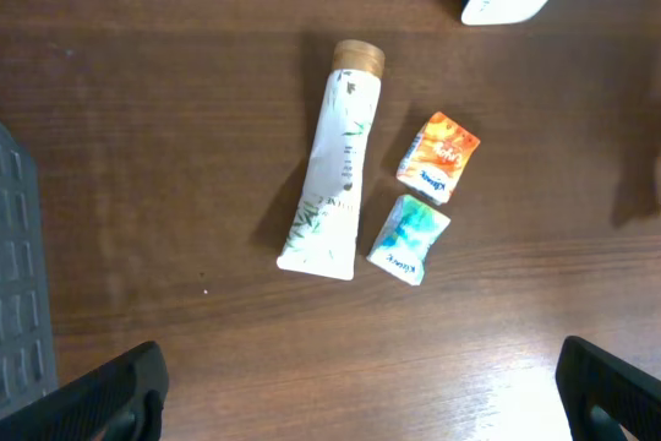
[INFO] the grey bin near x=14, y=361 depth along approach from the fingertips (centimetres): 12.4
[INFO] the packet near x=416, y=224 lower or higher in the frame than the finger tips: higher
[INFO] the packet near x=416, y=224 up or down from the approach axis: down
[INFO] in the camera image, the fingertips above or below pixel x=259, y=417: above
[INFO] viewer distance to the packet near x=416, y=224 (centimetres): 36.6
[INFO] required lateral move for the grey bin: left
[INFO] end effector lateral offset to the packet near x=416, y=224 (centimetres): right: 4.8
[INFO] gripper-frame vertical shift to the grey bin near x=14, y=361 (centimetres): down: 12.8
